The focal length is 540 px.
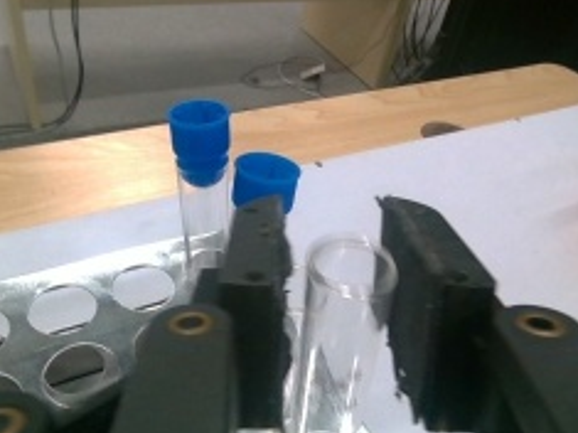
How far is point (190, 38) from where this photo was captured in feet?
6.768

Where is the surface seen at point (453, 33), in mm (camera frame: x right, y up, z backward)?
(427, 475, -1409)

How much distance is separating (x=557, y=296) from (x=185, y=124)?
24.4 centimetres

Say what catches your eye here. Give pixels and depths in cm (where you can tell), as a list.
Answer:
- clear uncapped tube [340, 345]
- metal rack [6, 335]: 14.1 cm

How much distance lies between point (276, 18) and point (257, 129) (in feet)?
6.835

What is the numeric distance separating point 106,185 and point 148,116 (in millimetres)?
1332

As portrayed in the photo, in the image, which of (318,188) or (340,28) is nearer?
(318,188)

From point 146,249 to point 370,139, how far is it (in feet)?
0.946

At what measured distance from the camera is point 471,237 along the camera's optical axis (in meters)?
0.322

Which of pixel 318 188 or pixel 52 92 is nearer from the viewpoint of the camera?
pixel 318 188

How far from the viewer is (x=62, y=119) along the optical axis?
1.518 meters

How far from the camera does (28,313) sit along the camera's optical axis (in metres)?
0.147

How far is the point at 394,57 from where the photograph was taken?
1.878 m

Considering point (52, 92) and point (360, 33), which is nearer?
point (52, 92)

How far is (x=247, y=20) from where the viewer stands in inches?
89.27

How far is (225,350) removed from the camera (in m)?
0.066

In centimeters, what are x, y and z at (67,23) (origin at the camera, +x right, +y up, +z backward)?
(-58.3, 50.7, -140.1)

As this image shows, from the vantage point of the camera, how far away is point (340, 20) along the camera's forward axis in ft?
6.555
